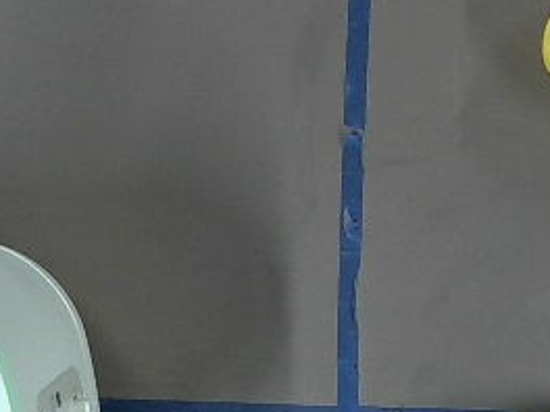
* **the point at x=478, y=323 observed depth:** 0.450 m.
* **straight-line distance the point at x=123, y=213 to the point at x=382, y=155:** 0.124 m.
* **depth of the point at x=382, y=155:** 0.450 m.
* **the point at x=276, y=261 distance from viewpoint:** 0.453 m.
* **the point at x=82, y=11 depth (from camera):** 0.454 m.
* **the point at x=123, y=213 distance from viewpoint:** 0.455 m.
* **the point at x=396, y=269 depth estimate:** 0.451 m.
* **distance camera to the point at x=1, y=3:** 0.456 m.
